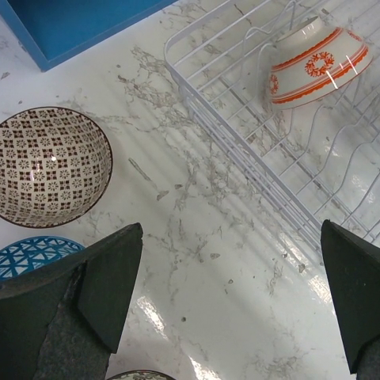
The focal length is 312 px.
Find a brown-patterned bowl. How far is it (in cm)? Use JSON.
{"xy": [43, 166], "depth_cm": 32.8}
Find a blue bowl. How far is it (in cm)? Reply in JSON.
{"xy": [20, 257], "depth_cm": 27.5}
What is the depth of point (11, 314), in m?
0.06
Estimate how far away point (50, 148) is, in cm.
32.7
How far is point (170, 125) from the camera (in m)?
0.38
